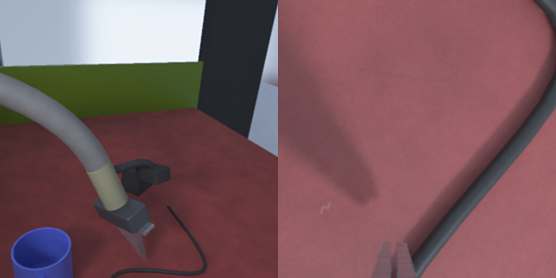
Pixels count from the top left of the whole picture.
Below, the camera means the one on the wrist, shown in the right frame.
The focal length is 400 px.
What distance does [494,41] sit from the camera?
15.7cm

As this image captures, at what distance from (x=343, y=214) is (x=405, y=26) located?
0.071 m

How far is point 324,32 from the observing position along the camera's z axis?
0.439ft

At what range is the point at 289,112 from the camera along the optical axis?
0.131m

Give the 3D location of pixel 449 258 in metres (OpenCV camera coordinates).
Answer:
(0.013, 0.047, 0.156)

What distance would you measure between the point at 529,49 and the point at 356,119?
0.076 m

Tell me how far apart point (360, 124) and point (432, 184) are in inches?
1.42

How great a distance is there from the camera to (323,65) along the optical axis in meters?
0.134

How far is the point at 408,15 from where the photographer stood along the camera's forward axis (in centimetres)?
14.4

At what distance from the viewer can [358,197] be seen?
0.465 feet

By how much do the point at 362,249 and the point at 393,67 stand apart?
0.067 meters

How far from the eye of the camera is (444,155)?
0.153 meters

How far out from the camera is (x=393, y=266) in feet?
0.486

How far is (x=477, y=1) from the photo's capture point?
154 millimetres

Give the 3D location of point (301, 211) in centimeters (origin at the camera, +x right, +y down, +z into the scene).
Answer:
(-4.0, 2.5, 13.5)

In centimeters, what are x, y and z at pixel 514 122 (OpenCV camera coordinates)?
(3.9, -0.7, 16.3)
